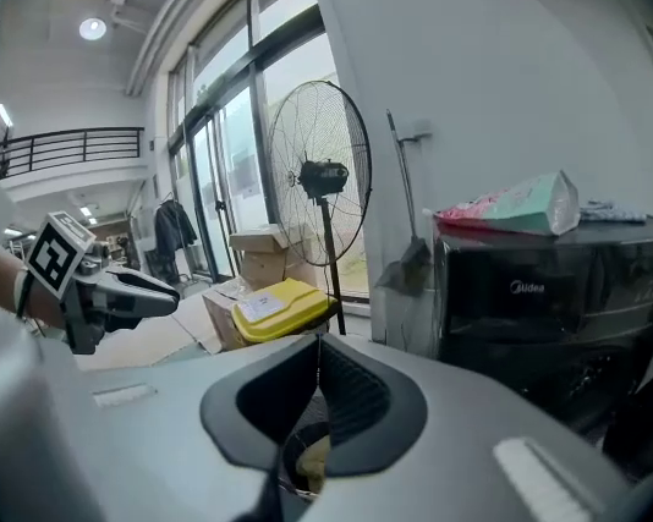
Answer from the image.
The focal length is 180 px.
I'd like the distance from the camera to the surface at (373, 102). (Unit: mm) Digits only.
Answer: 745
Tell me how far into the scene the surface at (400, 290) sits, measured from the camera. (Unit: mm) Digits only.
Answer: 813
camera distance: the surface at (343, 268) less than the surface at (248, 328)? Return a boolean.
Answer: false
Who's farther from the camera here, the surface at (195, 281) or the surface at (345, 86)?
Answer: surface at (195, 281)
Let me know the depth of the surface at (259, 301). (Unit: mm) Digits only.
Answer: 792
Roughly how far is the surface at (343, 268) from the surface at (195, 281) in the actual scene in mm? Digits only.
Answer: 2629
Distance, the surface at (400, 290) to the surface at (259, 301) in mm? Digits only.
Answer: 635
